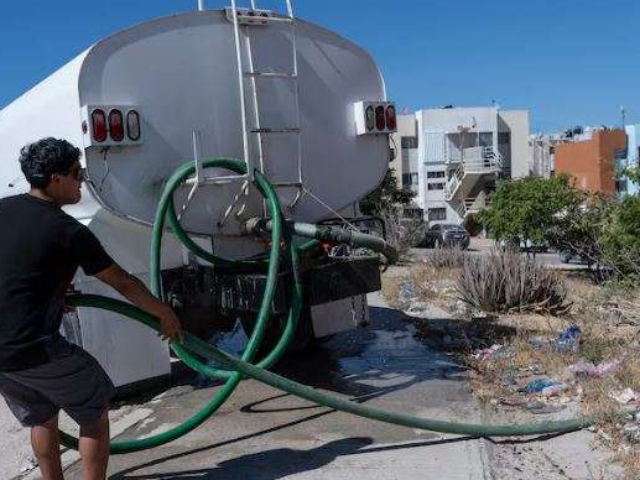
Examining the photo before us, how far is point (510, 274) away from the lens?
935cm

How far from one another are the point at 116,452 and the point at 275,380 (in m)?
1.04

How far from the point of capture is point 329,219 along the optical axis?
6383 millimetres

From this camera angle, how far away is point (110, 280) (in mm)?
3553

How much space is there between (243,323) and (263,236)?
136 centimetres

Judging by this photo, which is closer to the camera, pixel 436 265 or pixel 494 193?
pixel 436 265

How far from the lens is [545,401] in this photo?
554 centimetres

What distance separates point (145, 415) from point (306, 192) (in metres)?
2.08

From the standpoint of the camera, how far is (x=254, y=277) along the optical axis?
18.0ft

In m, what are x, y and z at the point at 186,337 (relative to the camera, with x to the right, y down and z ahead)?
(-0.72, 0.52, 4.07)

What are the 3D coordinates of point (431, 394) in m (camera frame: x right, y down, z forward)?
(0.85, 1.18, 5.89)

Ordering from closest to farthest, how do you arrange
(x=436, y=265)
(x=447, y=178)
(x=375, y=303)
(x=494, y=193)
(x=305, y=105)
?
(x=305, y=105)
(x=375, y=303)
(x=436, y=265)
(x=494, y=193)
(x=447, y=178)

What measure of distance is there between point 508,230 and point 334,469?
1264cm

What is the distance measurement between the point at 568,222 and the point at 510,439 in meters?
11.7

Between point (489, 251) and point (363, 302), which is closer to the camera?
point (363, 302)

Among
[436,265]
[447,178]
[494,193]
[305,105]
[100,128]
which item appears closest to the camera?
[100,128]

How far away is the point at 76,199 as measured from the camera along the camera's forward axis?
12.7 feet

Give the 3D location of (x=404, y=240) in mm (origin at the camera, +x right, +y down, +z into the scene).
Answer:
(1817, 14, 16703)

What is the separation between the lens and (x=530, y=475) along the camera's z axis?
13.8 ft

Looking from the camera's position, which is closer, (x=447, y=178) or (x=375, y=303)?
(x=375, y=303)

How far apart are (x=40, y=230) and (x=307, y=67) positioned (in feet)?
10.3

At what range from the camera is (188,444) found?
4.93 m

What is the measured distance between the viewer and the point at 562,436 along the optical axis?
480 centimetres
